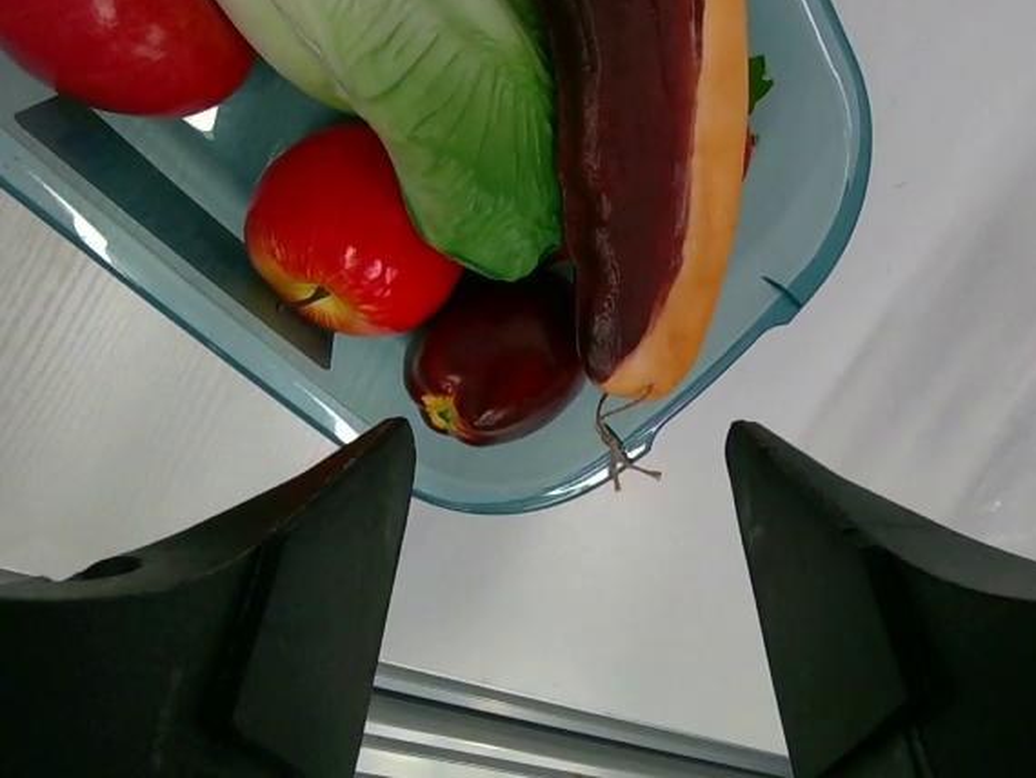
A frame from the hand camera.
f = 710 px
How wide does the hand have to open to take the food near 333,240? Answer in inches. Answer in JSON.
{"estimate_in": 2.1}
How far does the camera sit from the bowl near 148,191? Answer in inches. Answer in JSON.
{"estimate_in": 9.4}
The food near 333,240 to the bowl near 148,191, how far? Answer in inches. Answer in JSON.
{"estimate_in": 2.6}
